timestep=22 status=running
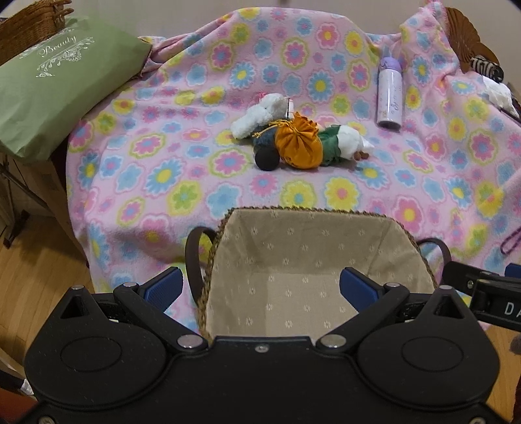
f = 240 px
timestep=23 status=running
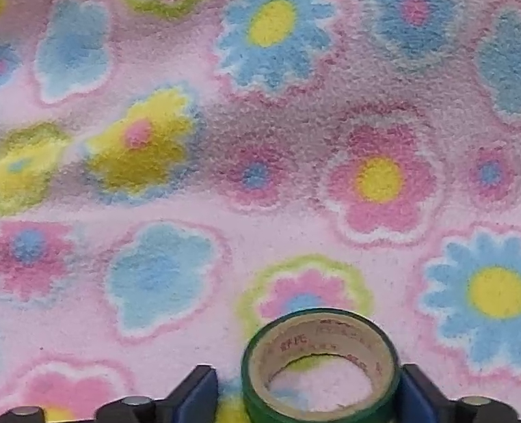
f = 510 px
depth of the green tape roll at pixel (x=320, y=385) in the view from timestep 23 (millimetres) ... 151
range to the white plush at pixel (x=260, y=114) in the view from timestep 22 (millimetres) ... 389
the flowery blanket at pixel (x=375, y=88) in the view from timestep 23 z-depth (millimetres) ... 229
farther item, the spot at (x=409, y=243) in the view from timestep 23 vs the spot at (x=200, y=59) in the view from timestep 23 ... spot at (x=200, y=59) in the view from timestep 23
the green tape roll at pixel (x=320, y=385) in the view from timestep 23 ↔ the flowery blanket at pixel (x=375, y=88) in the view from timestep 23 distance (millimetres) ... 141
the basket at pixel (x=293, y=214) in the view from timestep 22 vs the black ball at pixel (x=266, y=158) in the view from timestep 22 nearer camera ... basket
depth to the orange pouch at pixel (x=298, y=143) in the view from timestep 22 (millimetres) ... 330
